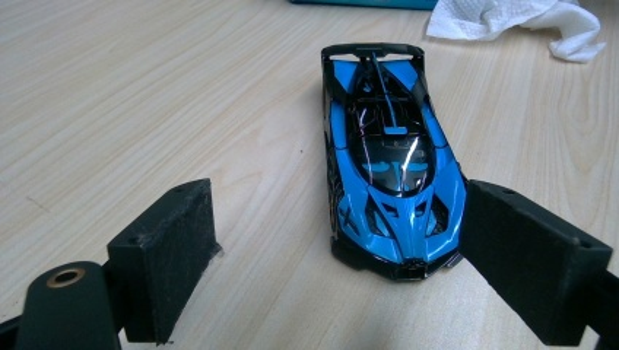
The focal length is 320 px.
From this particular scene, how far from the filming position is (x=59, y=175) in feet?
0.598

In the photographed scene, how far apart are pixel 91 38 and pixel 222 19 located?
0.116m

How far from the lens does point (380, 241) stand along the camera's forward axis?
139mm

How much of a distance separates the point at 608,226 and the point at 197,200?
0.667 feet

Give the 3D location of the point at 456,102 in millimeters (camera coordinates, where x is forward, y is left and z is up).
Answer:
(227, -106, 52)

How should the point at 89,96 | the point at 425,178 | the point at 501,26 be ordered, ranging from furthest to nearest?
the point at 501,26 → the point at 89,96 → the point at 425,178

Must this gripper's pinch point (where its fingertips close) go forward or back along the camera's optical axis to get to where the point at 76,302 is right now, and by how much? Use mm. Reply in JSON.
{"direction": "back", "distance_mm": 60}

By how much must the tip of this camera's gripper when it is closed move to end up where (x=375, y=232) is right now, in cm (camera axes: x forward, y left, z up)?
(2.7, -2.0, -1.8)

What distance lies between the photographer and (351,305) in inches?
5.47

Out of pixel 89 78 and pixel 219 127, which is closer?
pixel 219 127

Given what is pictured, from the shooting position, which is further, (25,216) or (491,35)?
(491,35)

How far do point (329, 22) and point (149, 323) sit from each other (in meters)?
0.296

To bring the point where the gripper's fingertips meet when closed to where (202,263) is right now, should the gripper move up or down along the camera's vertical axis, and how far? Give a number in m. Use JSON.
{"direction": "down", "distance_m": 0.017}

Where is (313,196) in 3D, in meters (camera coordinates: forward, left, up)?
(0.175, -0.002, -0.012)

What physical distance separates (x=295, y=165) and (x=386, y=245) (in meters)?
0.075

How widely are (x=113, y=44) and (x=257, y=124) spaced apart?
169 millimetres

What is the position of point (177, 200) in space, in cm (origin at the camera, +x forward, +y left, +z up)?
(8.1, 3.4, -0.7)

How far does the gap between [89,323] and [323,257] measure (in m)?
0.112

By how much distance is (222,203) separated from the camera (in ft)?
0.563

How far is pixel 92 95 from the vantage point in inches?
8.99

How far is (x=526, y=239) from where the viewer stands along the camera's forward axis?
6.3 centimetres

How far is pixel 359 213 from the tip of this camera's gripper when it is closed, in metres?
0.034

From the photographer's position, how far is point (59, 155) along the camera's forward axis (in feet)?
0.629

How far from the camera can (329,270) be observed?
0.149 metres

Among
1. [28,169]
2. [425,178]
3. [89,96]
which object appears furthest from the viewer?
[89,96]

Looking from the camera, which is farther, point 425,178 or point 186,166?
point 186,166

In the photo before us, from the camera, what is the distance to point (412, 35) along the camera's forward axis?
287mm
